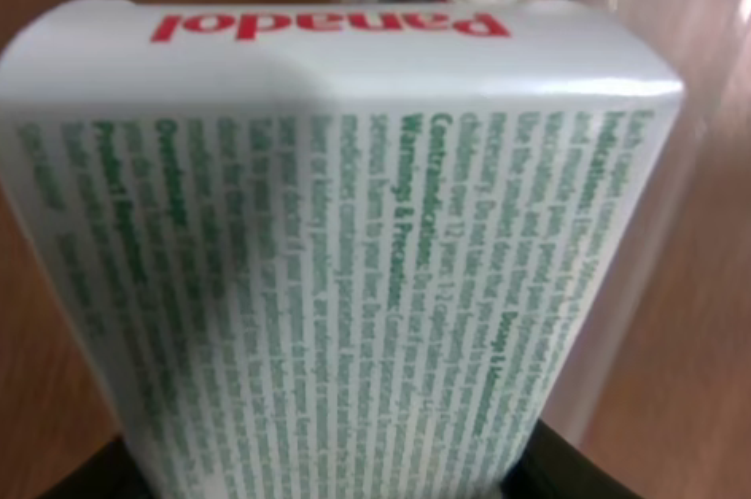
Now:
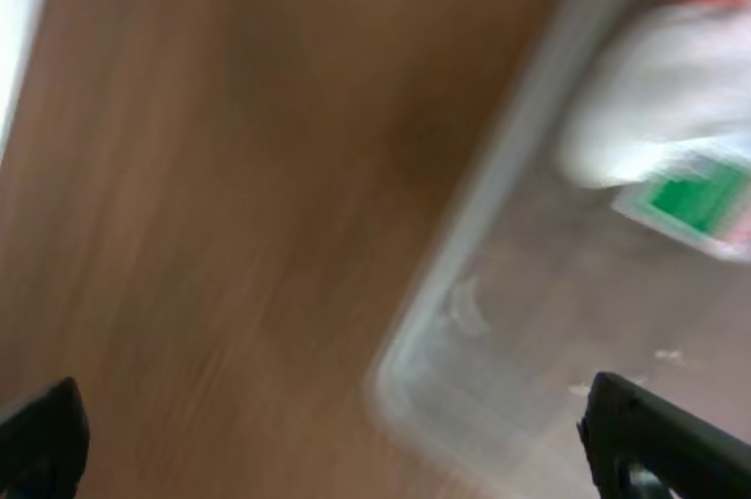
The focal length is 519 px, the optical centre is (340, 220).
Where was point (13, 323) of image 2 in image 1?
out of view
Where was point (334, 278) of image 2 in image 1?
hidden
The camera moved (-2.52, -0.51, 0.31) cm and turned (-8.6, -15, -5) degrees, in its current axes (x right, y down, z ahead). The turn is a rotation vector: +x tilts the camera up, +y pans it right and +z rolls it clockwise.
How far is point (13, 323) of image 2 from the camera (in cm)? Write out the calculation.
Match in image 1: out of view, so can't triangulate
Depth by eye ≈ 42.5 cm
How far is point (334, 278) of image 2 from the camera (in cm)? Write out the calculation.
Match in image 1: hidden, so can't triangulate
Depth by eye ≈ 31.8 cm
